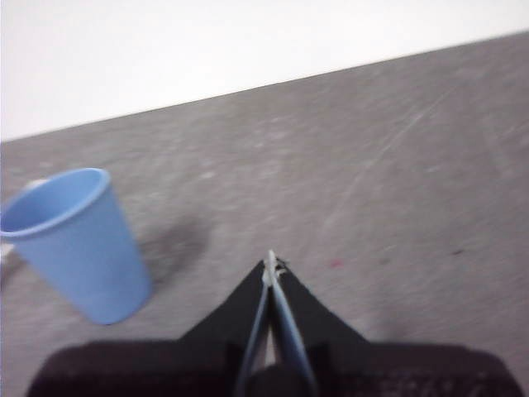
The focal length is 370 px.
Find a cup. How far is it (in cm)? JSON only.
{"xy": [78, 243], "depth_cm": 24.9}
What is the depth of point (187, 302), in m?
0.298
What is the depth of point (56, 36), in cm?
69.9
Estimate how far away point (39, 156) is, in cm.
68.9
